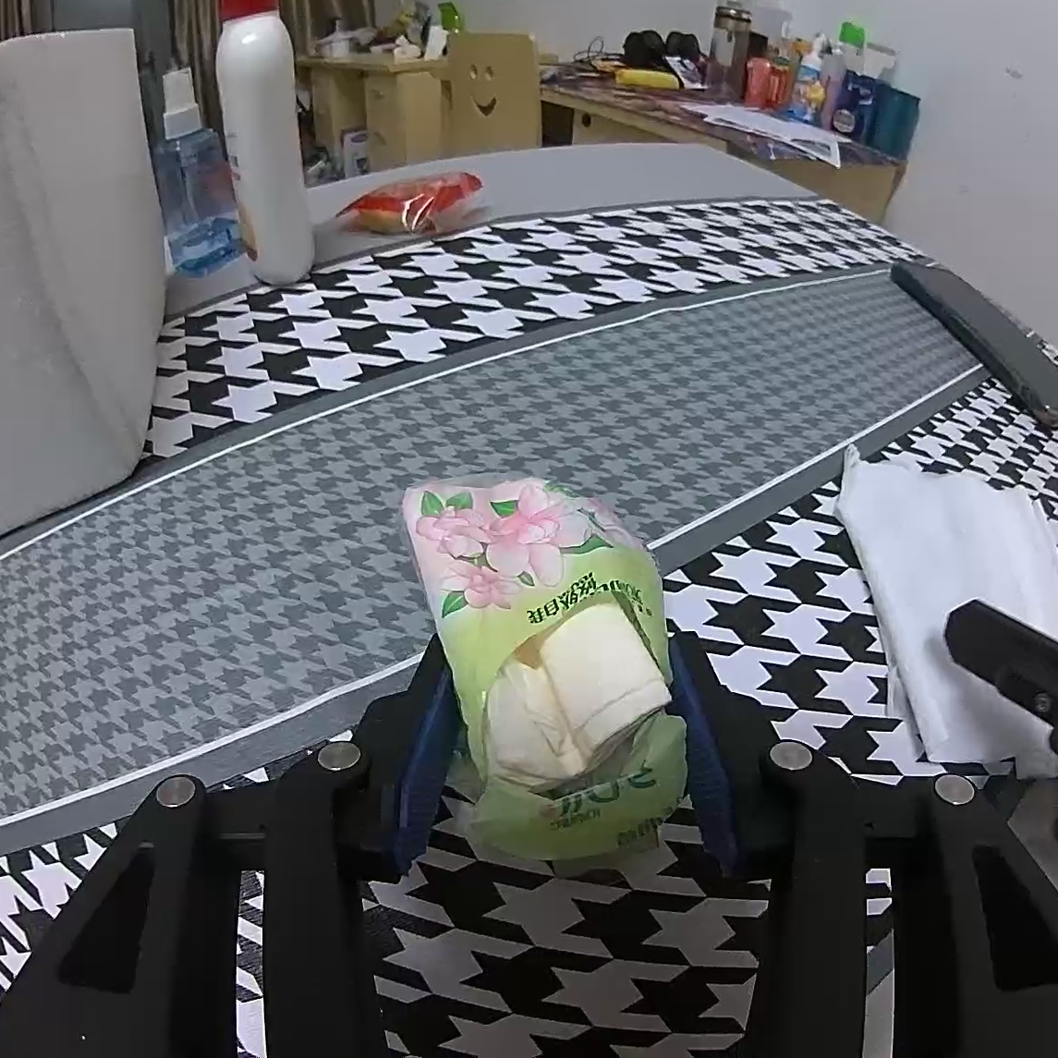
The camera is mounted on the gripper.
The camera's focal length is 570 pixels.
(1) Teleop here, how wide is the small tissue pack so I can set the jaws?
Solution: 4.2 centimetres
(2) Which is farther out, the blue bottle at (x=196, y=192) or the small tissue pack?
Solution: the blue bottle
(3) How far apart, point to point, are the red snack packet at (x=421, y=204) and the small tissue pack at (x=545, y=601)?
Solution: 26.6 centimetres
